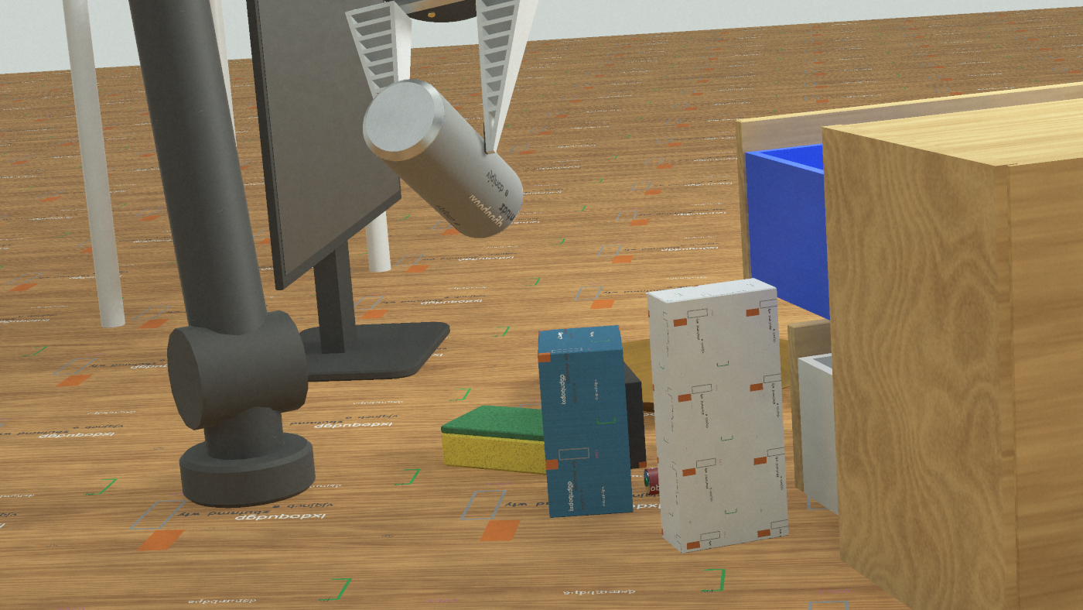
what depth is the box at 585,421 at
I need it in centimeters. Round it.
153 cm.
camera to the can at 442,158 distance pls
I need it in centimeters. Round it.
119 cm.
does the monitor at 326,182 exceed 300 cm in distance from the camera
No.
Give the depth of the spot at pixel 466,173 relative to the camera. I need it in centimeters. Round it.
122 cm.
Please tell me the depth of the spot at pixel 728,499 as seen from the camera. I need it in centimeters. Round it.
144 cm.
